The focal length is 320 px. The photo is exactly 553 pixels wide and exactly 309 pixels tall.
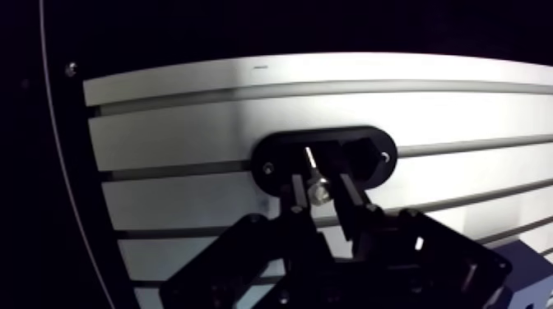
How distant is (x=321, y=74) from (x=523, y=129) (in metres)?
0.207

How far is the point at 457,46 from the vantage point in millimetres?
203

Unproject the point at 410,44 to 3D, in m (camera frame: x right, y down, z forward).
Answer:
(0.106, -0.082, 0.202)

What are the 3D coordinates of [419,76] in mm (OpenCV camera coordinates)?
(114, -60, 207)

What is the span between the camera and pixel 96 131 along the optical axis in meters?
0.209

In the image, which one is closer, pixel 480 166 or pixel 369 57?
pixel 369 57

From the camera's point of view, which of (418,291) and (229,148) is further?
(229,148)

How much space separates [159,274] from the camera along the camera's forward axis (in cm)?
24.1

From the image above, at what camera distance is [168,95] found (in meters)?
0.210

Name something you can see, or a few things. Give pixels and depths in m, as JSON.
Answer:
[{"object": "black oval holder", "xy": [371, 148], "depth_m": 0.211}]

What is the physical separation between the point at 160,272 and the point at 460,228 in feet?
0.878

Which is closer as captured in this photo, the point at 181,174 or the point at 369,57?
the point at 369,57

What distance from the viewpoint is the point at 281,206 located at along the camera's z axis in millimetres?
153

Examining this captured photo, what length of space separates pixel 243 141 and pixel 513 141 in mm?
249

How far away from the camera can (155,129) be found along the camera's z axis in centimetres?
21.1

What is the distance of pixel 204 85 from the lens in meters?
0.204

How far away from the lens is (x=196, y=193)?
22.4 centimetres

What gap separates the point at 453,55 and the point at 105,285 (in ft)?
1.163
